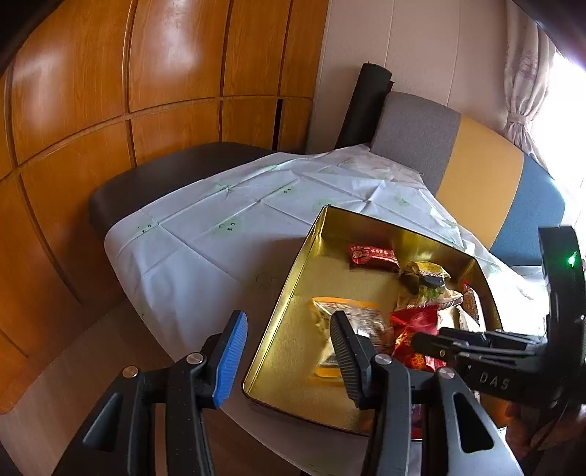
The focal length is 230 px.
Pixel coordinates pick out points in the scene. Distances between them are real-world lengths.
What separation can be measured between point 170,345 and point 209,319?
0.175 ft

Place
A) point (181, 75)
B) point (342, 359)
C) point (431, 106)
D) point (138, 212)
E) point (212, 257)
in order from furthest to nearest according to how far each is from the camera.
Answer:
point (431, 106), point (181, 75), point (138, 212), point (212, 257), point (342, 359)

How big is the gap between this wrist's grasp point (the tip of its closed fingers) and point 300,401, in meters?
0.099

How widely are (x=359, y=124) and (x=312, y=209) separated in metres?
0.881

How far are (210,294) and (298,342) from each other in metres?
0.112

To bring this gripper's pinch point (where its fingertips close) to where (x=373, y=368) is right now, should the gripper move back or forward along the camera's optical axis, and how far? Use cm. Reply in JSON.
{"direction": "back", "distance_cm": 5.7}

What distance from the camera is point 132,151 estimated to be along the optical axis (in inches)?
20.59

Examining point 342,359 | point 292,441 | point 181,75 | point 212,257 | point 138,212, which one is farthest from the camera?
point 181,75

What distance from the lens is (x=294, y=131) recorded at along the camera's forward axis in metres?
1.213

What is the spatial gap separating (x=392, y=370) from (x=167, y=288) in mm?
252

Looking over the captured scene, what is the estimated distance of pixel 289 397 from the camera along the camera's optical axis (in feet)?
0.553

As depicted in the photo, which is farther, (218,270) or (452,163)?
(452,163)

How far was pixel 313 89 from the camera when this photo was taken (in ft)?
3.737

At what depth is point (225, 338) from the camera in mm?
91

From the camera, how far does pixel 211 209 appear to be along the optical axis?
373 mm

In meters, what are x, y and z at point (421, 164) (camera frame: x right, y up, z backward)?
(0.604, 0.414, -0.826)

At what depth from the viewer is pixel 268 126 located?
1.020m

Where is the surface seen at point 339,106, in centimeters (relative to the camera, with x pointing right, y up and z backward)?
(32.2, 93.4, -115.7)

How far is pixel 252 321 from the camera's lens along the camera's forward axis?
227 mm

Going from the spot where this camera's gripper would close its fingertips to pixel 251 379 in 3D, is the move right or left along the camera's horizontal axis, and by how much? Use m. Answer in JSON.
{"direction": "left", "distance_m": 0.027}

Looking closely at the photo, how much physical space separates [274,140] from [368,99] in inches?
21.99

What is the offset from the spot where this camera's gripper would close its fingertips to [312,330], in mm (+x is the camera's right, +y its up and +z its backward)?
(25, -42, -93)

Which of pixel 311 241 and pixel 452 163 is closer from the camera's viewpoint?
pixel 311 241

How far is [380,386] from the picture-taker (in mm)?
66

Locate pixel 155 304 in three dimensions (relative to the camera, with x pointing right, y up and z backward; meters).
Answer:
(-0.154, -0.057, -0.227)

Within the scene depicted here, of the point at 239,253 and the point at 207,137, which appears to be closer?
the point at 239,253

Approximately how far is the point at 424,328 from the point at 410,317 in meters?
0.019
